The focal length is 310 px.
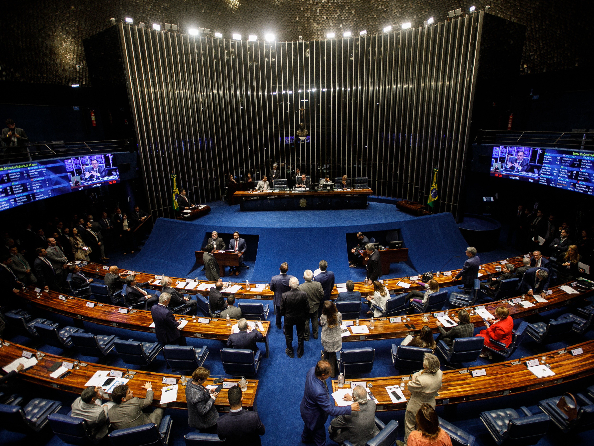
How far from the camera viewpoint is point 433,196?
1212 cm

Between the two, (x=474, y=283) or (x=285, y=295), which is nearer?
(x=285, y=295)

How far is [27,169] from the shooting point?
8001 millimetres

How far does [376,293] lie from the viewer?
245 inches

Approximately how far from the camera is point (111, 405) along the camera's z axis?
4003mm

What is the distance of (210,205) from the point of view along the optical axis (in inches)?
563

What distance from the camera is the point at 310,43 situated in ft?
47.8

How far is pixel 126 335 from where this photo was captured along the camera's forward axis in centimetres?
671

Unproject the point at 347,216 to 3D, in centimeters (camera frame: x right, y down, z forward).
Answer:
(189, -22, 1161)

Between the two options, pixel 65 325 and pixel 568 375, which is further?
pixel 65 325

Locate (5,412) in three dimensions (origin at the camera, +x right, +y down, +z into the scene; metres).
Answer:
(-3.57, 2.32, 3.90)

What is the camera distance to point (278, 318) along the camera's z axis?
21.6 ft

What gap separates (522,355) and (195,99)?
14.1 m

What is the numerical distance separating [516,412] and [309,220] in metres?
7.99

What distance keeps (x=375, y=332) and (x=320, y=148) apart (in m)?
11.6

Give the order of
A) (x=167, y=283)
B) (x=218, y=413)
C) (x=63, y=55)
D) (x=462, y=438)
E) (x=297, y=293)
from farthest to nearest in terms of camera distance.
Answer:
(x=63, y=55) → (x=167, y=283) → (x=297, y=293) → (x=218, y=413) → (x=462, y=438)

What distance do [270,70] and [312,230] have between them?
8.98 metres

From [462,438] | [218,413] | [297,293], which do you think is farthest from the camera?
[297,293]

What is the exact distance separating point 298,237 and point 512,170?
23.8 ft

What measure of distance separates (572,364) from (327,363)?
3869 mm

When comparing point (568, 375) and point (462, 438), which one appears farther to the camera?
point (568, 375)

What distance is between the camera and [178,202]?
12216 millimetres

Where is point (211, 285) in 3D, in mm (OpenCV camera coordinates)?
(-1944, 1436, 7172)
